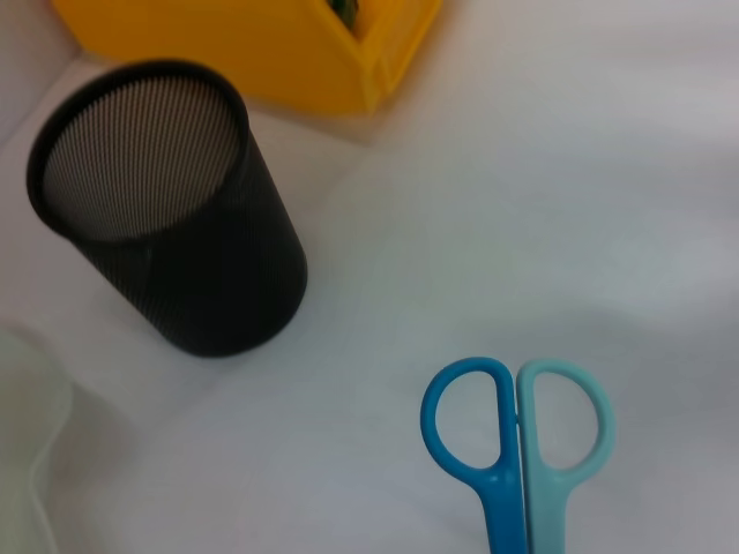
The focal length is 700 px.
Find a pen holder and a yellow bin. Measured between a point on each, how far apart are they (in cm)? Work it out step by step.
Pen holder: at (147, 170), depth ≈ 28.5 cm
Yellow bin: at (285, 52), depth ≈ 32.6 cm
Difference in the image plane ≈ 8.0 cm
Depth difference = 32.6 - 28.5 = 4.1 cm
Distance = sqrt(difference in the image plane^2 + depth difference^2) = sqrt(8.0^2 + 4.1^2) = 9.0 cm
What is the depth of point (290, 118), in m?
0.378
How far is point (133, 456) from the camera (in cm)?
30.3
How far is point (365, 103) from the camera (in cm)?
32.9
